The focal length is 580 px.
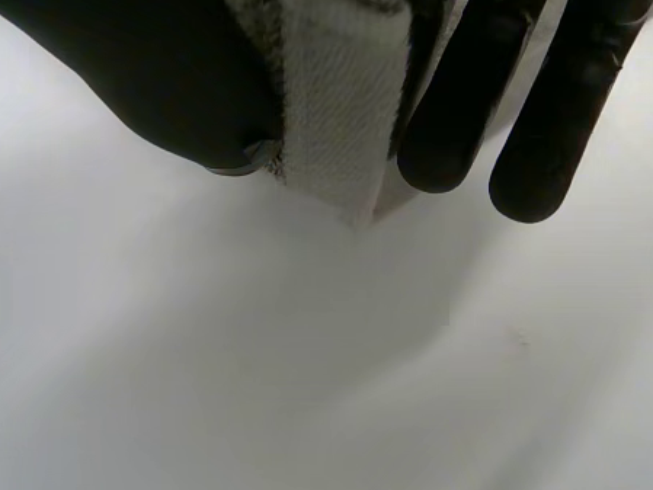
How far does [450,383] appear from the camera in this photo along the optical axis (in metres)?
0.192

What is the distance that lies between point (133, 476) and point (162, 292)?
0.053m

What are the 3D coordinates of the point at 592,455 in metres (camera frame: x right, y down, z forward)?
(0.090, 0.071, 0.194)

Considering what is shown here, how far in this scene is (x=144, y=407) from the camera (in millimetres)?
173

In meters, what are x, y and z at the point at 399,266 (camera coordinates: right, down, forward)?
(0.026, 0.007, 0.201)

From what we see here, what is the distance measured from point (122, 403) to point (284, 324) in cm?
5.2

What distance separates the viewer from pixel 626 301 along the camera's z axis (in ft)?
0.707

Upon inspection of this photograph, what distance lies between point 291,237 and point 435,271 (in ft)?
0.171

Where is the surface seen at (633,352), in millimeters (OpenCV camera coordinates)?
(114, 40, 210)

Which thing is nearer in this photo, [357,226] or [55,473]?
[55,473]

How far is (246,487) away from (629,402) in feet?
0.444

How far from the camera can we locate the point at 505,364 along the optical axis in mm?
198

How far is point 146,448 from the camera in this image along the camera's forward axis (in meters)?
0.171

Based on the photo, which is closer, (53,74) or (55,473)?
(55,473)

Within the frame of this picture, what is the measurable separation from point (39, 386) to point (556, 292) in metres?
0.173

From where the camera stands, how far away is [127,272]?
183 millimetres

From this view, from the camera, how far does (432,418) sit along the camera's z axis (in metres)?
0.188

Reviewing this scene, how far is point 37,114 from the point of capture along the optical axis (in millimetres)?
192

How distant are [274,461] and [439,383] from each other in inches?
2.30

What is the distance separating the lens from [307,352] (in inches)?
7.32
